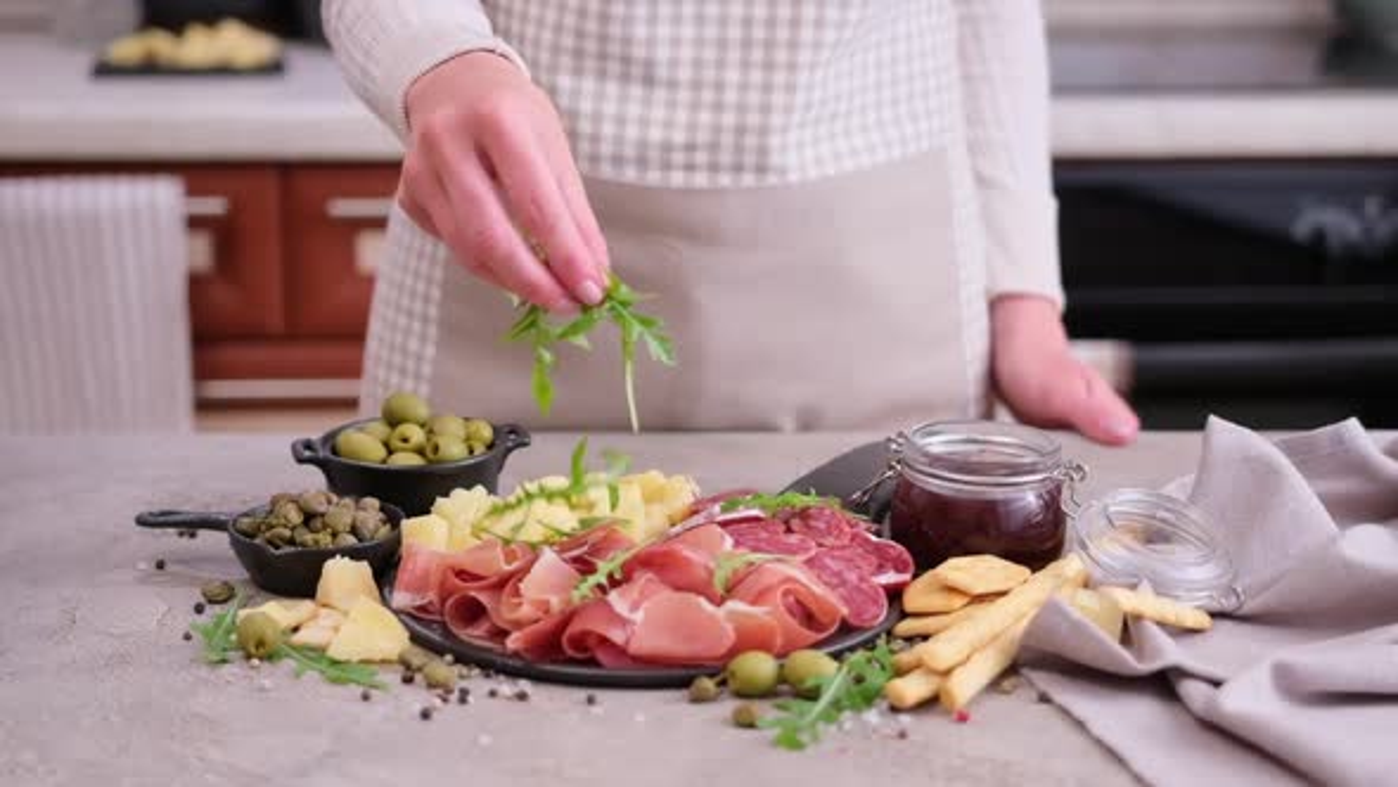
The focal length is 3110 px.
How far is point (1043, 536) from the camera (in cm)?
165.9
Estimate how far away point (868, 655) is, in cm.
154.7
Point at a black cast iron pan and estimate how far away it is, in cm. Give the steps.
Location: (287, 560)
Edges: (136, 522), (392, 565)
Size in the image = √((392 − 136)² + (565 − 522)²) = 260 px
Actual size ≈ 13.6 cm
Distance from the camera = focal length × actual size ÷ size in the image = 3110 × 13.6 ÷ 260 = 162.7 cm
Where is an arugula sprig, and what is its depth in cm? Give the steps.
Location: (579, 333)
Edges: (505, 337), (667, 333)
Size in the image = √((667 − 505)² + (337 − 333)²) = 162 px
Actual size ≈ 8.5 cm
Distance from the camera = focal length × actual size ÷ size in the image = 3110 × 8.5 ÷ 162 = 163.2 cm
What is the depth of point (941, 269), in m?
2.099
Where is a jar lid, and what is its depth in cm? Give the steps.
Location: (1155, 548)
Edges: (1079, 513), (1240, 591)
Size in the image = √((1240 − 1079)² + (591 − 513)²) = 179 px
Actual size ≈ 9.4 cm
Distance from the camera = focal length × actual size ÷ size in the image = 3110 × 9.4 ÷ 179 = 163.3 cm
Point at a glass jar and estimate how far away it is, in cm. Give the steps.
Location: (979, 491)
Edges: (894, 487), (1069, 494)
Size in the image = √((1069 − 894)² + (494 − 487)²) = 175 px
Actual size ≈ 9.3 cm
Distance from the camera = focal length × actual size ÷ size in the image = 3110 × 9.3 ÷ 175 = 165.3 cm
